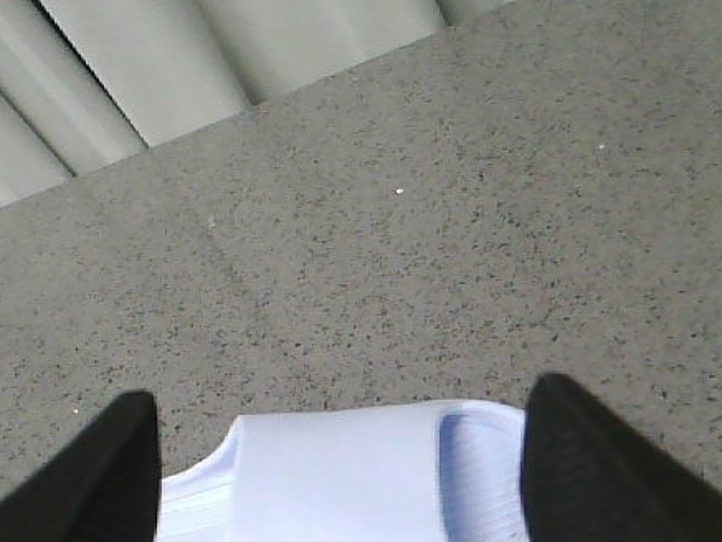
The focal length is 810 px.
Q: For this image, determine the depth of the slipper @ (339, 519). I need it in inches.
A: 11.0
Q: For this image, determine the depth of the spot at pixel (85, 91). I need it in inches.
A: 24.5
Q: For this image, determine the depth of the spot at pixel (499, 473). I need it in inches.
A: 12.0
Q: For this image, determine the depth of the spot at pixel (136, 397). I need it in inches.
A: 4.3
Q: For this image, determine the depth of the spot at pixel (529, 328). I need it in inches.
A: 14.5
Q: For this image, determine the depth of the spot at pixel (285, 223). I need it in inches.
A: 19.9
